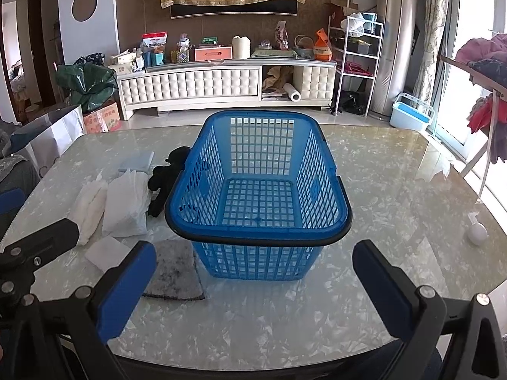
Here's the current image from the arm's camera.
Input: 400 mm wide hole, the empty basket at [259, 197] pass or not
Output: yes
